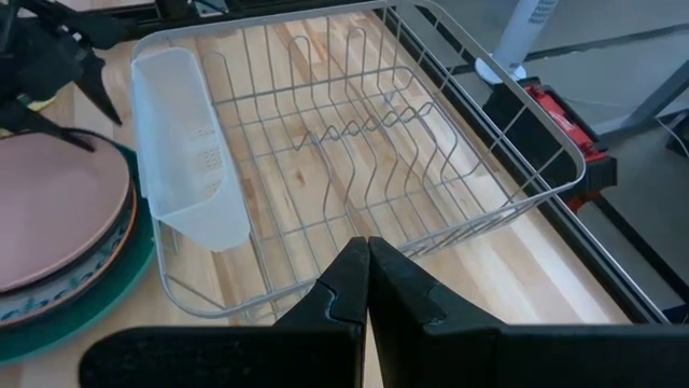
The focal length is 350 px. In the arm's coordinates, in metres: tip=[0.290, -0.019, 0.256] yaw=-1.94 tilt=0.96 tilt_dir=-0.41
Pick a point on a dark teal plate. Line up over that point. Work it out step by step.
Dark teal plate: at (29, 338)
Where the gripper would land: (336, 371)
Offset right in the picture ~ -0.269 m
Offset up in the picture ~ 0.016 m
Picture right, in the arm's axes = (cos(yaw), sin(yaw)) = (cos(-1.94), sin(-1.94)) = (-0.361, -0.933)
Picture up, in the arm's axes = (-sin(yaw), cos(yaw)) = (0.933, -0.361)
Move = offset right * picture right + offset up * picture up = -0.269 * (-0.361, -0.933) + 0.016 * (0.933, -0.361) = (0.112, 0.245) m
Target = tip + move = (0.290, -0.019) + (0.112, 0.245) = (0.402, 0.226) m
Length of the move = sqrt(0.112**2 + 0.245**2) = 0.269 m
Lined up already (within 0.02 m)? 0.269 >= 0.02, so no
